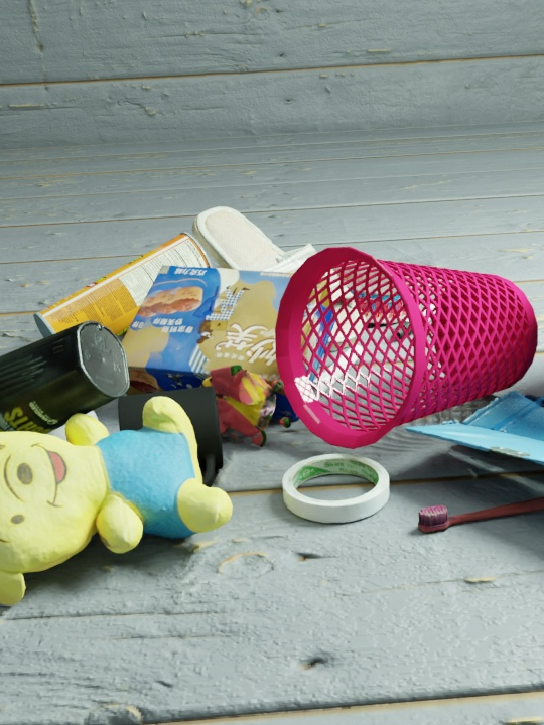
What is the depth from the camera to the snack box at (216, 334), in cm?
101.0
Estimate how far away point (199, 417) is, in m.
0.805
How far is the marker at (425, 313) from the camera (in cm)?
120.1
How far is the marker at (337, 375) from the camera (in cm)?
105.8
